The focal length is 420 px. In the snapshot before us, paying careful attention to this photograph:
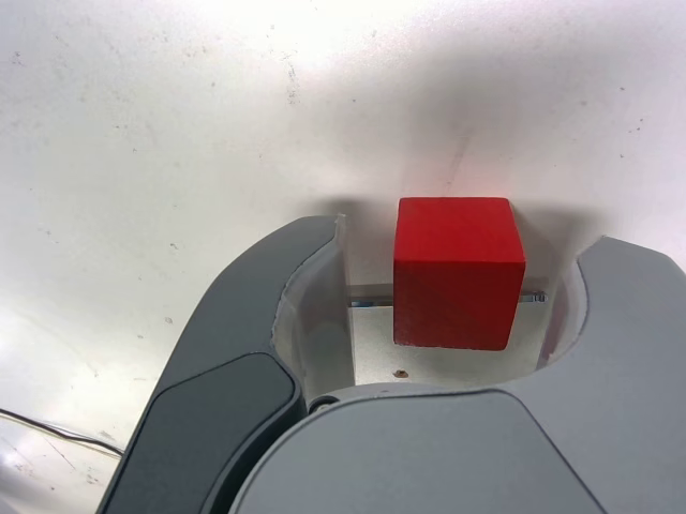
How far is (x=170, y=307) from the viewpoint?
0.721ft

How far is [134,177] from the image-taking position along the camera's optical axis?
0.173m

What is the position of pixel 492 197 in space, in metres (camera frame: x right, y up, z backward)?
(0.056, 0.022, -0.152)

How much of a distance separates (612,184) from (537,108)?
1.55 inches

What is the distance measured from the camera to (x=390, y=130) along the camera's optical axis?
0.144m

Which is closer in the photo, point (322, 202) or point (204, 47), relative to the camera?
point (204, 47)

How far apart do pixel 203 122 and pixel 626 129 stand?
0.468 ft

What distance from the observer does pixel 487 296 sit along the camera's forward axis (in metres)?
0.127

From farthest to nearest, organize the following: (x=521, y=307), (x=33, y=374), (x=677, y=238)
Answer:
1. (x=33, y=374)
2. (x=521, y=307)
3. (x=677, y=238)

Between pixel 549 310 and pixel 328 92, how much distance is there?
12.8 centimetres

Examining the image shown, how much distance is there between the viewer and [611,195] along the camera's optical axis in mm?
144

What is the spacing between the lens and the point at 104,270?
211mm

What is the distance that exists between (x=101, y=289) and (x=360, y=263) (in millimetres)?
142

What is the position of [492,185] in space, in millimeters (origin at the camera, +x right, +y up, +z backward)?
(55, 26, -150)

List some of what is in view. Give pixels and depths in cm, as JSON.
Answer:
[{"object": "red cube", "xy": [458, 268], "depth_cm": 12.5}]

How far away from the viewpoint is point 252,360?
7.5 cm

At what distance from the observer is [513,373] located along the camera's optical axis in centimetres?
20.8

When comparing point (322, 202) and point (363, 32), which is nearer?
point (363, 32)
